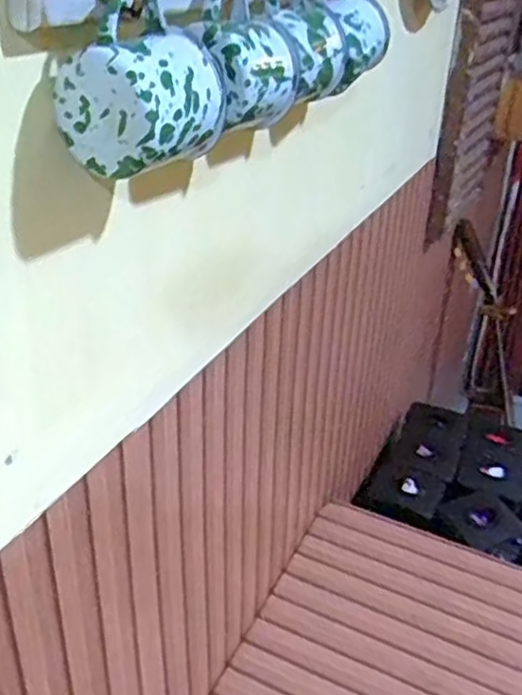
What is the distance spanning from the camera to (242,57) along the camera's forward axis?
1.426 feet

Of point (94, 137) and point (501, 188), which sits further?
point (501, 188)

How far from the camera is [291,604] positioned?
101.0 cm

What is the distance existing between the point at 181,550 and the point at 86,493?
216 millimetres

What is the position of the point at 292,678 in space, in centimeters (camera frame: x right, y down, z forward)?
(3.9, 40.9, 91.0)

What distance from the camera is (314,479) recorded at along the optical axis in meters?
1.126

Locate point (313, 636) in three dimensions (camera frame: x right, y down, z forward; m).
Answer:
(0.069, 0.381, 0.965)

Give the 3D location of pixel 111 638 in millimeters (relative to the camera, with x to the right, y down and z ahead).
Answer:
(-130, 252, 633)

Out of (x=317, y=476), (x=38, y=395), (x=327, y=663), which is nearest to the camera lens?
(x=38, y=395)

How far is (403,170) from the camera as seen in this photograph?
3.790ft

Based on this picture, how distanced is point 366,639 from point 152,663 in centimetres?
35.7

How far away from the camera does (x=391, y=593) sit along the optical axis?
1028 mm

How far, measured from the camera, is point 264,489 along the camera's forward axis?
913mm

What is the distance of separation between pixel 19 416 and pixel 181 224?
0.199 m

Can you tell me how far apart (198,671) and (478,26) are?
3.696ft

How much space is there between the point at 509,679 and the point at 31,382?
0.769 meters

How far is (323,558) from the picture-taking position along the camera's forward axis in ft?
3.537

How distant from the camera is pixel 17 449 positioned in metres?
0.450

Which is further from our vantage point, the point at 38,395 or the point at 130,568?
the point at 130,568

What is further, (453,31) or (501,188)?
(501,188)

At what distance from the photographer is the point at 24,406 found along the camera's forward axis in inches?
17.73

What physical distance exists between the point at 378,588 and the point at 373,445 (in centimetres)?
42.5

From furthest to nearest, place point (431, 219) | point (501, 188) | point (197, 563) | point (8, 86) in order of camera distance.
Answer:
point (501, 188)
point (431, 219)
point (197, 563)
point (8, 86)
